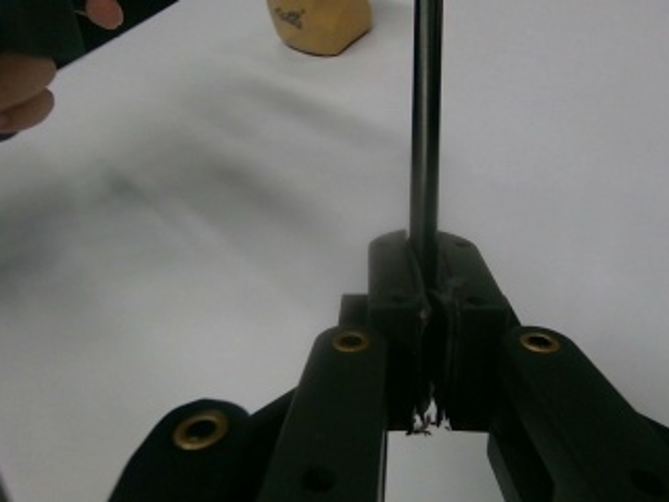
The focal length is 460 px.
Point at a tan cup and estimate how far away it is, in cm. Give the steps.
Location: (323, 24)
Opposite edges: (277, 28), (371, 28)
Span in pixels = 371 - 277 = 94 px
True span ≈ 7.6 cm
Depth = focal length · true span / span in pixels = 460 · 7.6 / 94 = 37.2 cm
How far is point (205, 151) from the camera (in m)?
0.325
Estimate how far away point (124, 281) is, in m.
0.266
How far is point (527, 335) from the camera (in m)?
0.075
